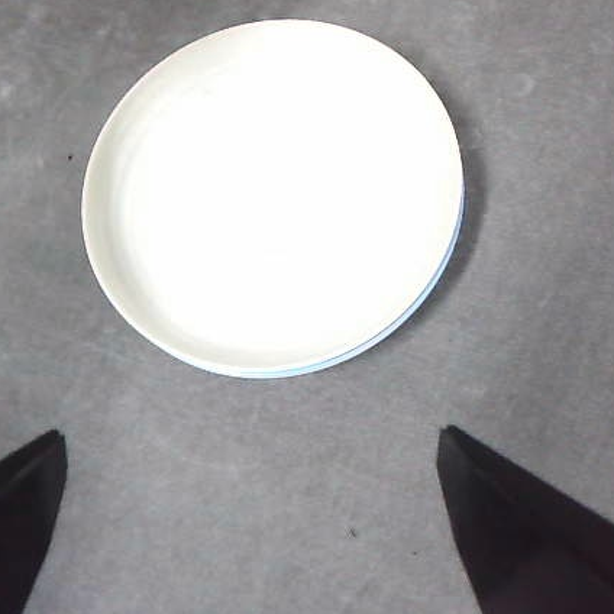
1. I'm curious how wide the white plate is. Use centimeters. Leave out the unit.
21.1
